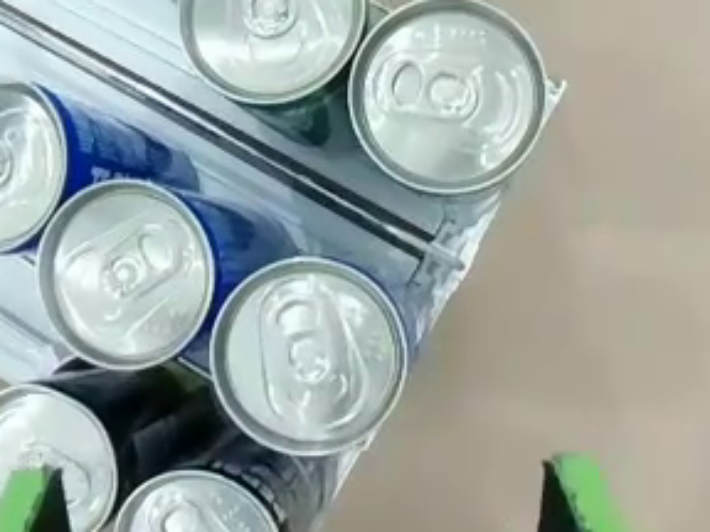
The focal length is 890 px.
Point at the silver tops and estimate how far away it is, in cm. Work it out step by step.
Location: (311, 353)
Endpoints: (308, 257), (308, 454)
Apparent size = 454 - 257 = 197 px
True size ≈ 5.2 cm
Depth = focal length · true size / apparent size = 890 · 5.2 / 197 = 23.5 cm
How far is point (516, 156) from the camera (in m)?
0.224
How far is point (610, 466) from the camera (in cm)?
34.8
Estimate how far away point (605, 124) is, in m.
0.356
